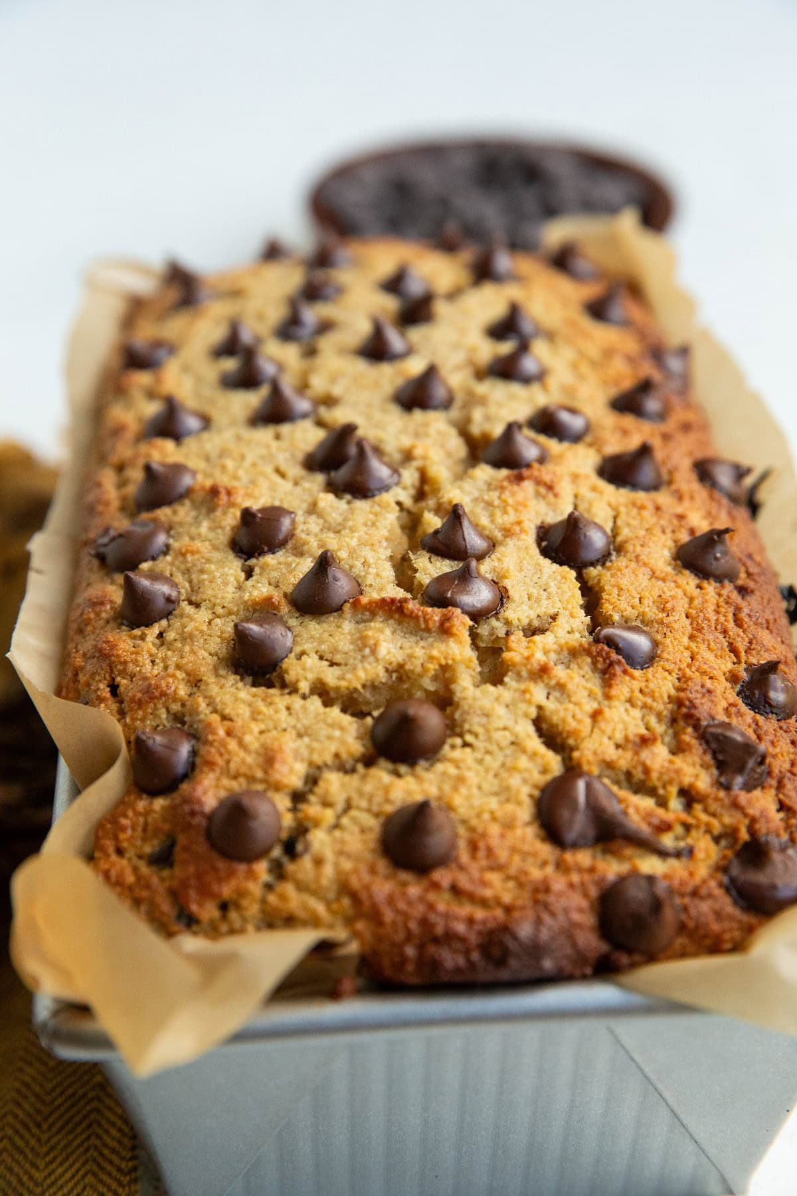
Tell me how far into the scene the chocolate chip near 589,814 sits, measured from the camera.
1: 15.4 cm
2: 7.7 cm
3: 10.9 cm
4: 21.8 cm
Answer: 4
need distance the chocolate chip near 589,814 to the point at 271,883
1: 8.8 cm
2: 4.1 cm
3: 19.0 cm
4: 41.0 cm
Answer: 2
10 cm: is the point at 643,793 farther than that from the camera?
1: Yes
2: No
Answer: 1
